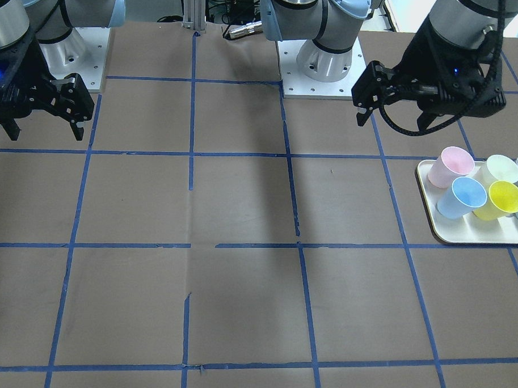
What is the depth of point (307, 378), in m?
0.73
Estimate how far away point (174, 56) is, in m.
1.14
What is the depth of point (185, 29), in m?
1.18
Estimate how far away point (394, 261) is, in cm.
85.7
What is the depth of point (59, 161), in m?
0.94
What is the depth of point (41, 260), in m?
0.83
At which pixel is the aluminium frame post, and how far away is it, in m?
(194, 0), 1.108 m
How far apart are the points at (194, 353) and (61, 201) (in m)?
0.44
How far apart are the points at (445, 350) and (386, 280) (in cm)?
16.3
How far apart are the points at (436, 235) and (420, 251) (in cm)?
6.0
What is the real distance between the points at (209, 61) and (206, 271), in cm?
62.1
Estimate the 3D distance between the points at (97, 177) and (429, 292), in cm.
77.5
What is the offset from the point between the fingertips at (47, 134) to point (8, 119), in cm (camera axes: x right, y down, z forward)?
-4.3, -1.7, -2.6
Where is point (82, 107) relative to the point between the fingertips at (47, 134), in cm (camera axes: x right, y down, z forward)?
7.1, -2.6, -6.2
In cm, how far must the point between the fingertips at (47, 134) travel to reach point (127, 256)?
35.1
